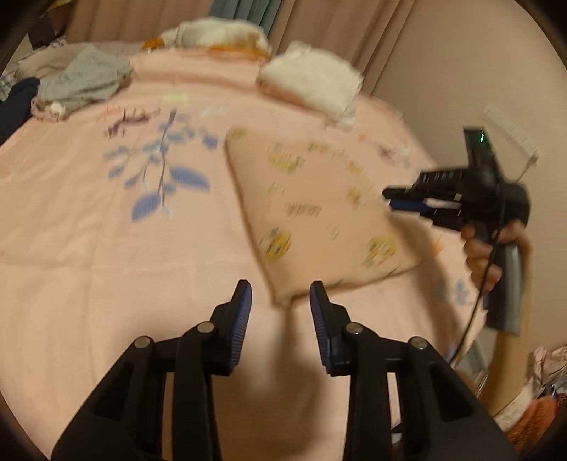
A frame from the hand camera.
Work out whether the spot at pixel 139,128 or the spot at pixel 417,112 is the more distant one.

spot at pixel 417,112

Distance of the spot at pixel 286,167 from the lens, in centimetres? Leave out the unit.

23.9

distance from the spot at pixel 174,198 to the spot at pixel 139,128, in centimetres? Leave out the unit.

19.7

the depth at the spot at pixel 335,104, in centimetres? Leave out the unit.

49.0

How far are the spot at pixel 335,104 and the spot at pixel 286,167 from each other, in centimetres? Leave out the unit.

39.0

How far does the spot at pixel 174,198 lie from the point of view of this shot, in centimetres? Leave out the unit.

18.9

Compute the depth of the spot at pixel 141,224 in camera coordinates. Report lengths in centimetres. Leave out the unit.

15.7

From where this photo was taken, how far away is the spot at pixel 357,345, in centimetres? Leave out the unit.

6.8

